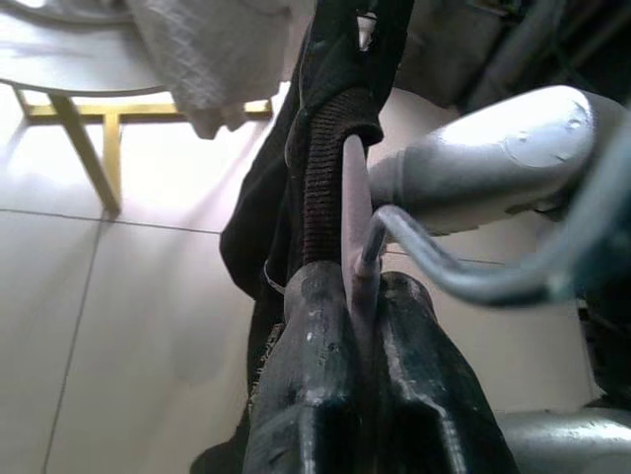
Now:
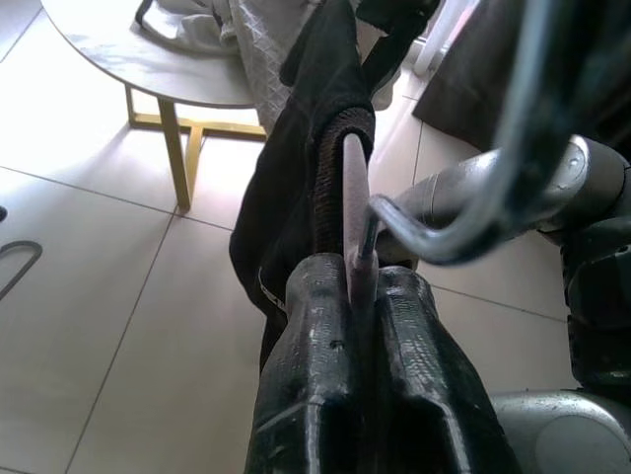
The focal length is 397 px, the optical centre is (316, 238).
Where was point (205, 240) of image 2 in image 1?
[145, 244]
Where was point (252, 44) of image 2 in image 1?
[148, 7]
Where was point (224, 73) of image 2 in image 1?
[118, 49]
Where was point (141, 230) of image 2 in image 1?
[66, 245]
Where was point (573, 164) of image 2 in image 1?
[574, 127]
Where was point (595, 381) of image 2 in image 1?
[629, 397]
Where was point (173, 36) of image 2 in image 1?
[38, 4]
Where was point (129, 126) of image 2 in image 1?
[27, 123]
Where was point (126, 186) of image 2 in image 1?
[37, 195]
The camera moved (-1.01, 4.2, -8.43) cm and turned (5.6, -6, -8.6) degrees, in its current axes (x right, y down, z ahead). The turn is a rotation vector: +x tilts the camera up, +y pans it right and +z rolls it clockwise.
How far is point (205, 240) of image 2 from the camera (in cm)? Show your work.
Same point in image 1: (145, 244)
Lens distortion: small
Corrected for the turn = (145, 244) rotated by (-5.6, 6, 8.6) degrees = (190, 260)
Shift in y = 260 − 240 = 20 px
Pixels from centre = 260 − 238 = 22 px
Depth = (focal length × move down − pixels from centre × move ahead) / shift = (397 × 4.2 − 22 × (-8.43)) / 20 = (1667.4 − (-185.46)) / 20 = 1852.86 / 20 = 92.6 cm
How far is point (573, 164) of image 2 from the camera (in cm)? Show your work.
Same point in image 1: (574, 127)
Lens distortion: small
Corrected for the turn = (574, 127) rotated by (-5.6, 6, 8.6) degrees = (644, 206)
Shift in x = 644 − 573 = 71 px
Pixels from centre = 644 − 316 = 328 px
Depth = (focal length × move right − pixels from centre × move ahead) / shift = (397 × (-1.01) − 328 × (-8.43)) / 71 = (-400.97 − (-2765.04)) / 71 = 2364.07 / 71 = 33.3 cm
